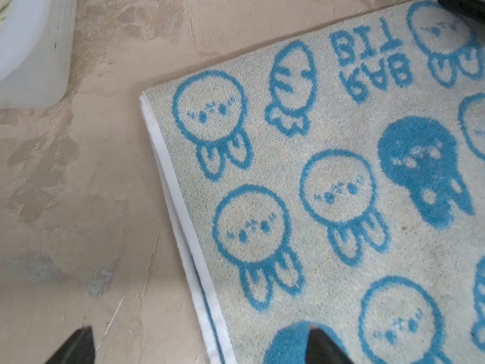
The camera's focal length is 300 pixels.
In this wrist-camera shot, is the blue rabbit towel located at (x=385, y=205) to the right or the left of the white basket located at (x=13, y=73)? right
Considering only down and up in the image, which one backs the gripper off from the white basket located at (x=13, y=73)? down
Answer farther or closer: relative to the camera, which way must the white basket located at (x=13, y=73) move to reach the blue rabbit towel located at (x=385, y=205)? farther
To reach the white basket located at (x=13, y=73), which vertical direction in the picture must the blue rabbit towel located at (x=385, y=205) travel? up
